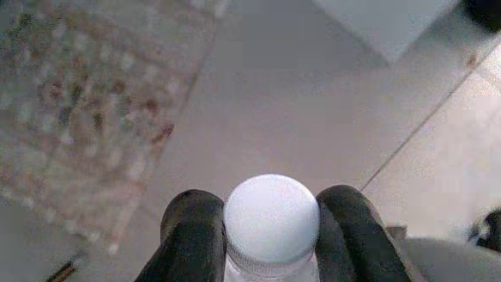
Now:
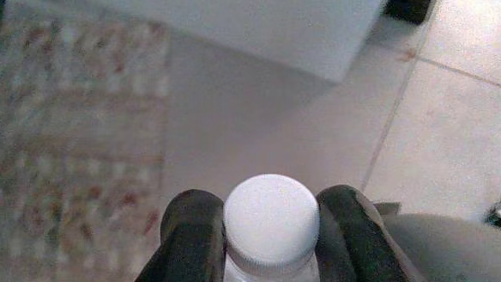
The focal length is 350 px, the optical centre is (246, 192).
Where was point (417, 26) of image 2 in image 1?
[489, 33]
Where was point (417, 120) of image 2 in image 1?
[452, 127]
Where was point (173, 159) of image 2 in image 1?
[206, 81]
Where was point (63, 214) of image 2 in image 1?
[82, 97]
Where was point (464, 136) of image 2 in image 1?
[491, 157]
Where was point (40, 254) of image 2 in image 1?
[47, 128]
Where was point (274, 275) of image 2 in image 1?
moved
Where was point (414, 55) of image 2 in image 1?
[474, 63]
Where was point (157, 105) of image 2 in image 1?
[209, 23]
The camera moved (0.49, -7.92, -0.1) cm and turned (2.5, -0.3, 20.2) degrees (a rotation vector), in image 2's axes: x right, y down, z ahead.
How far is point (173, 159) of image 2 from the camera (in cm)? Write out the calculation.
Same point in image 1: (206, 81)
Lens distortion: small
With the camera's turn undone = (206, 81) rotated by (-2.5, 0.3, -20.2) degrees = (176, 117)
Disparity in y = 117 − 159 = -42 px
Pixels from centre = 117 − 192 = -75 px
Depth = (focal length × move down − pixels from centre × move ahead) ÷ disparity = (350 × (-7.92) − (-75) × (-0.1)) ÷ (-42) = (-2772 − 7.5) ÷ (-42) = -2779.5 ÷ (-42) = 66.2 cm
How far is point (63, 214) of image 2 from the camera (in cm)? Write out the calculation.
Same point in image 1: (82, 97)
Lens distortion: small
With the camera's turn undone = (82, 97) rotated by (-2.5, 0.3, -20.2) degrees = (66, 174)
Disparity in y = 174 − 214 = -40 px
Pixels from centre = 174 − 192 = -18 px
Depth = (focal length × move down − pixels from centre × move ahead) ÷ disparity = (350 × (-7.92) − (-18) × (-0.1)) ÷ (-40) = (-2772 − 1.8) ÷ (-40) = -2773.8 ÷ (-40) = 69.3 cm
